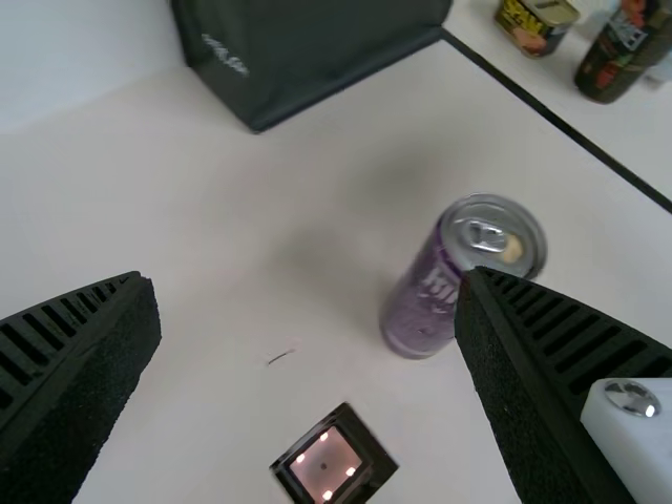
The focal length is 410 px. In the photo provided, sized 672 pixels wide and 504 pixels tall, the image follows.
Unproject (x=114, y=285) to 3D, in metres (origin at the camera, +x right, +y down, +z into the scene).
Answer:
(-0.057, 0.010, 0.105)

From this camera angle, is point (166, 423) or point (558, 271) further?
point (558, 271)

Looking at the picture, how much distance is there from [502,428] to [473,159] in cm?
38.1

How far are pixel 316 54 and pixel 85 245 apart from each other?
0.265 meters

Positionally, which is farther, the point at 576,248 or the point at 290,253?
the point at 576,248

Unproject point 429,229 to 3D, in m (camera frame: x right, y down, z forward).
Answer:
(0.087, -0.015, 0.382)

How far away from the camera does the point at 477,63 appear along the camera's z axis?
49.9 cm

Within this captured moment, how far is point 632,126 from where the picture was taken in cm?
48.4

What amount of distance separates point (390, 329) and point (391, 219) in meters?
0.113

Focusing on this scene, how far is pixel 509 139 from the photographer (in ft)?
1.470

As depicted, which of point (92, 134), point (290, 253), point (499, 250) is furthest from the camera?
point (92, 134)

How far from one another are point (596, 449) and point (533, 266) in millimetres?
156

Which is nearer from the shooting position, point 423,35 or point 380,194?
point 380,194

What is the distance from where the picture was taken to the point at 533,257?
0.207 metres

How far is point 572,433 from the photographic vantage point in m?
0.066

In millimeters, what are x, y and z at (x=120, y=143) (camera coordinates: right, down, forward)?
(-203, -96, 382)

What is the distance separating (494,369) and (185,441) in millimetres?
257

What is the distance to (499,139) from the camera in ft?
1.463

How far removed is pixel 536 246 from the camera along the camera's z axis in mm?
209

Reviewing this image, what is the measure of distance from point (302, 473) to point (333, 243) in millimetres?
180

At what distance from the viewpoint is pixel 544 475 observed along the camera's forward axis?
0.069m

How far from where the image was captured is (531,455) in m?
0.073

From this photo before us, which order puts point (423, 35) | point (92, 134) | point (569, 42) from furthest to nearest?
point (569, 42), point (423, 35), point (92, 134)
